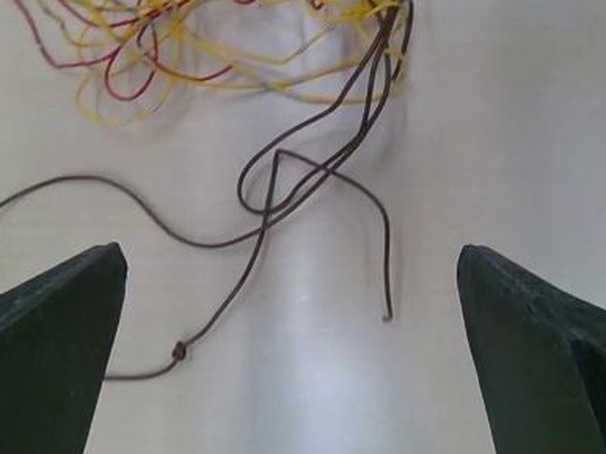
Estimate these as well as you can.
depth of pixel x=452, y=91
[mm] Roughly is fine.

229mm.

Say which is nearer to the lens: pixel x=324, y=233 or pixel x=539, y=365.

Pixel x=539, y=365.

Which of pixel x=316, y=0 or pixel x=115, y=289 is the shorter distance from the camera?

Pixel x=115, y=289.

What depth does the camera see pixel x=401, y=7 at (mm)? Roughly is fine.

225mm.

